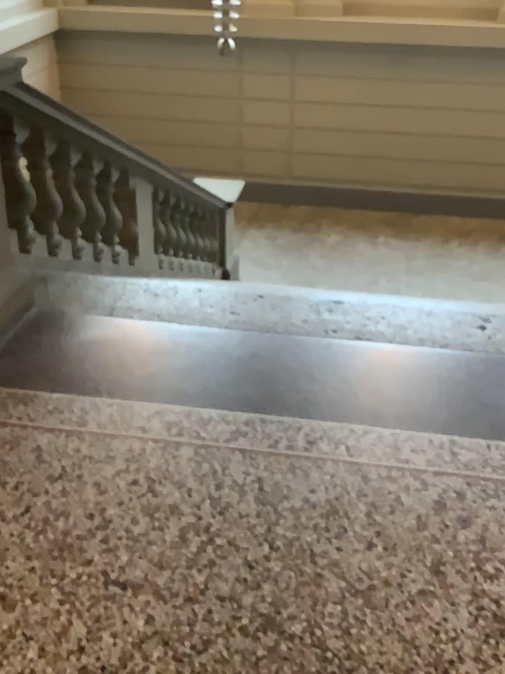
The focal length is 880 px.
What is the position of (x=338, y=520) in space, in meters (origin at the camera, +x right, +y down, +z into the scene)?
(0.22, 0.46, 2.24)

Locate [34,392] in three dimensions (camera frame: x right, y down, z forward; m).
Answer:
(-0.68, 0.17, 2.76)

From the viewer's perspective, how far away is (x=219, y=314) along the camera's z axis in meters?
3.24

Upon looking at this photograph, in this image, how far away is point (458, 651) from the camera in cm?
188

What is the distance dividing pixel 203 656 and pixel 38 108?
8.35 feet

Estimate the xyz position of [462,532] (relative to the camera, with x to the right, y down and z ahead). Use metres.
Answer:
(0.52, 0.48, 2.21)

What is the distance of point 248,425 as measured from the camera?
262 cm

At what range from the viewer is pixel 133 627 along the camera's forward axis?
193cm

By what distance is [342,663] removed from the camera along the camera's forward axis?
6.06ft

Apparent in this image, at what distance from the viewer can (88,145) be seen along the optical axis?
406cm

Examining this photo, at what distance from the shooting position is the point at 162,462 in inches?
96.8

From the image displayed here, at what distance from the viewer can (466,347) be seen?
9.91 feet

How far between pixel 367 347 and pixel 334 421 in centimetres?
45

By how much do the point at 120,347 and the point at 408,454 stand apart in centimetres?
107

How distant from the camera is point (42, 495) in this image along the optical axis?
2316 mm
